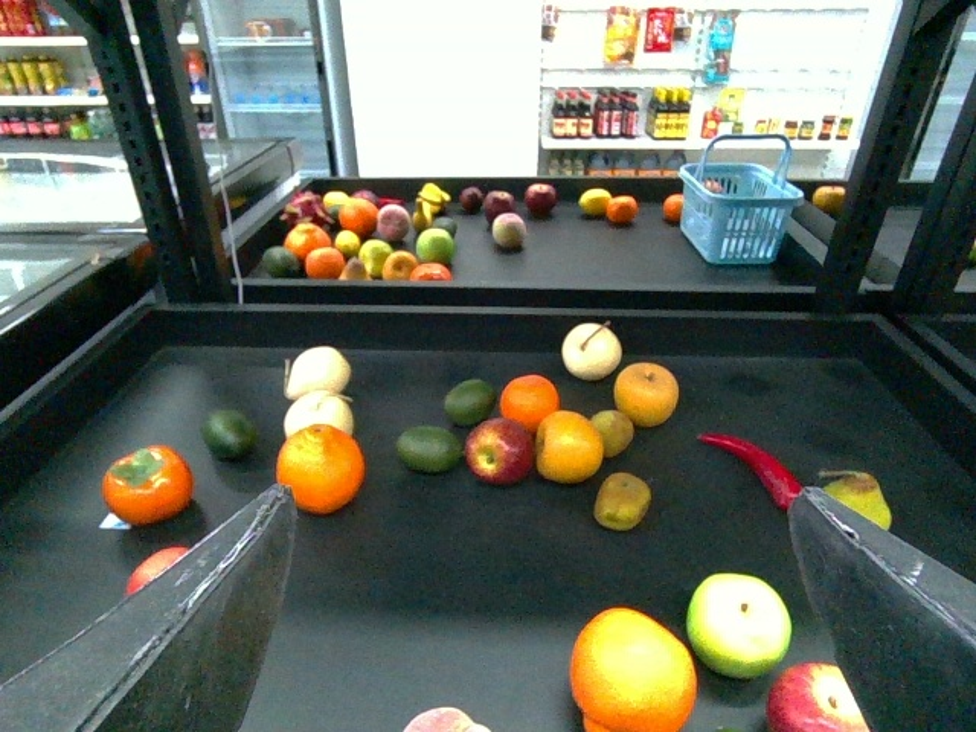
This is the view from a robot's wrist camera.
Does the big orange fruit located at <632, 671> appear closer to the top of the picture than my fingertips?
no
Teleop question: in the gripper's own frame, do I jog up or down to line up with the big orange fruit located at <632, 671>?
down
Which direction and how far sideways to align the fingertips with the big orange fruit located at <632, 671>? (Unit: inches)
3.9 right
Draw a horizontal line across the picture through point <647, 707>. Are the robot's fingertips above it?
yes
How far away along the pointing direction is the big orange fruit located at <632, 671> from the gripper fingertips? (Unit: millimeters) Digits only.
204
